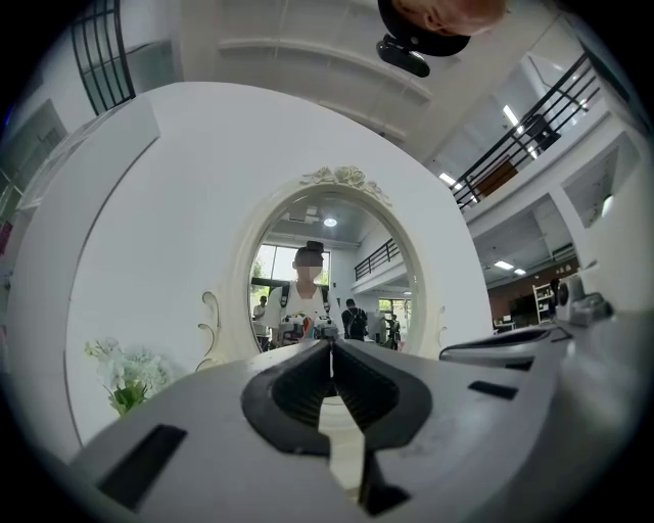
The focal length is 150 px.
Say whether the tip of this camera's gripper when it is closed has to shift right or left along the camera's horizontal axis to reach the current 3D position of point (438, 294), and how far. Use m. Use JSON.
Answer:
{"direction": "right", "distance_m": 0.338}

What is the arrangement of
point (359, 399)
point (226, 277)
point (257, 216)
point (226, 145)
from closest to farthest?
point (359, 399)
point (226, 277)
point (257, 216)
point (226, 145)

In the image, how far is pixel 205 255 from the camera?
28.0cm

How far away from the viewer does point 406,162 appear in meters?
0.807

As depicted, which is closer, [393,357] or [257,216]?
[393,357]

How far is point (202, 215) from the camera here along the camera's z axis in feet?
1.021

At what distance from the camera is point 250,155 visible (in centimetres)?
42.7

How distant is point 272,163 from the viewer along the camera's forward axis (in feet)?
1.424

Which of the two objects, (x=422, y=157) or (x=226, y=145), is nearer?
(x=226, y=145)

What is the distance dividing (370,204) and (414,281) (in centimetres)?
28.5

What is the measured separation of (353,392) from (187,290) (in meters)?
0.344

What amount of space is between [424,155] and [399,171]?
4.182 meters

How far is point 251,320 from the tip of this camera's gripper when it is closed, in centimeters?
24.0

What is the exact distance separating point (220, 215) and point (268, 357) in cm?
37.8

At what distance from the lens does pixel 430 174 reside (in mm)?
922

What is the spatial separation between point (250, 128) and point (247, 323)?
0.753 meters

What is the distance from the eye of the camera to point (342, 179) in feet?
1.467

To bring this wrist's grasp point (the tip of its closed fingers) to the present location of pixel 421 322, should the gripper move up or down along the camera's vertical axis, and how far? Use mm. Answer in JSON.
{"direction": "down", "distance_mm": 113}

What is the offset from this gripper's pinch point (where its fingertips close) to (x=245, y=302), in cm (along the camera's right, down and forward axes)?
(-16.9, 2.7, 16.5)

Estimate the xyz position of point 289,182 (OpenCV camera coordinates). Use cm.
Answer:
(-11.1, -23.0, 40.9)

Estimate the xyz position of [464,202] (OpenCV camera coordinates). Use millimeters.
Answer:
(2812, -1223, 2451)

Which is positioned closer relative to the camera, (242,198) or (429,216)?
(242,198)

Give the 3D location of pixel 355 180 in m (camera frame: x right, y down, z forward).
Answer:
(0.086, -0.262, 0.455)

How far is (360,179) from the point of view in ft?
1.502

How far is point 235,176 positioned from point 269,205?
17.2 cm

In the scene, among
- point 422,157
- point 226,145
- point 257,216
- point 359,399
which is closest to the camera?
point 359,399

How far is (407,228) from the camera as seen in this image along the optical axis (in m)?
0.460
